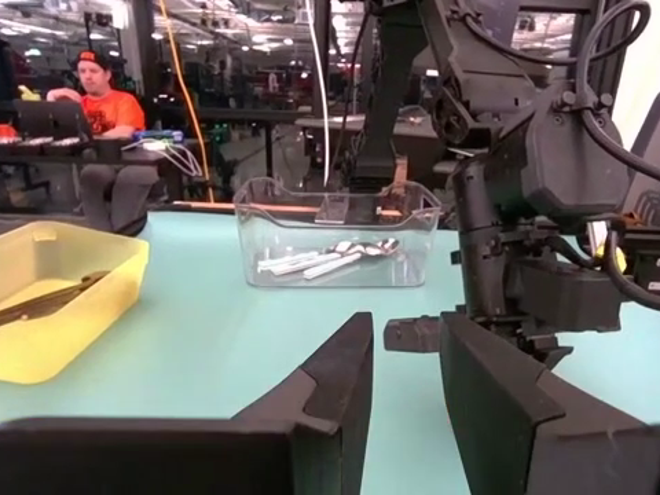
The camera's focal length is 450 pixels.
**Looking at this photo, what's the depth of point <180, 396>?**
36.1 cm.

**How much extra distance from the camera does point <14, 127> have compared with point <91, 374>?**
189.7 cm.

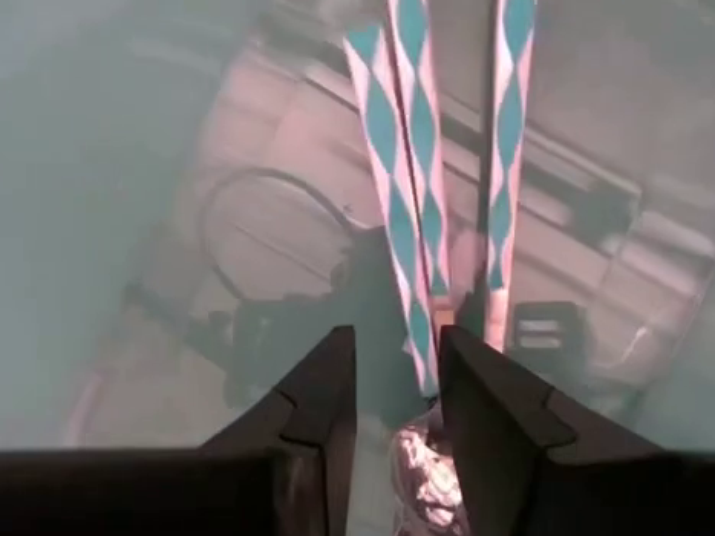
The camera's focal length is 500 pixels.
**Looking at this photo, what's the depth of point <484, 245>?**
14.6 cm.

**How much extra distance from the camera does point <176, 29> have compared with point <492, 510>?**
7.6 cm.

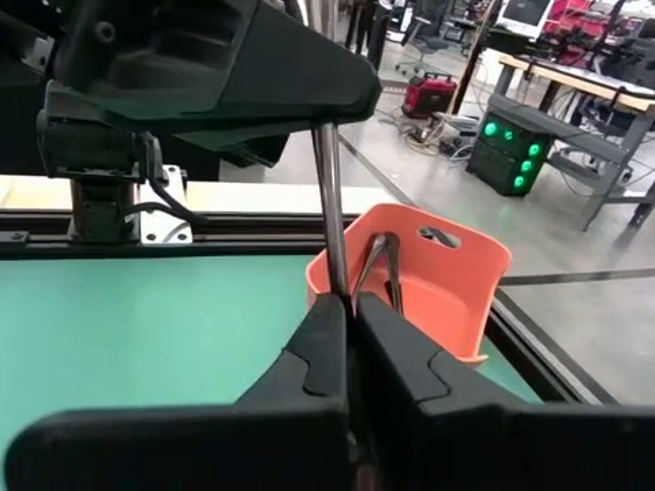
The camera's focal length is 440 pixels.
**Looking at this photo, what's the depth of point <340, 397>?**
6.1 cm.

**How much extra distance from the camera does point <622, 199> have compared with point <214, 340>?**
263.7 cm.

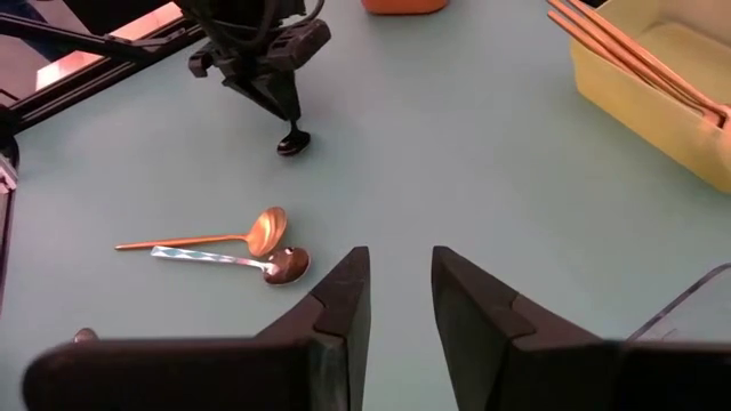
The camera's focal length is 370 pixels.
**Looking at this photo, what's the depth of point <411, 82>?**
42.3 cm.

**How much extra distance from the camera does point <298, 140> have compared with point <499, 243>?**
9.3 cm.

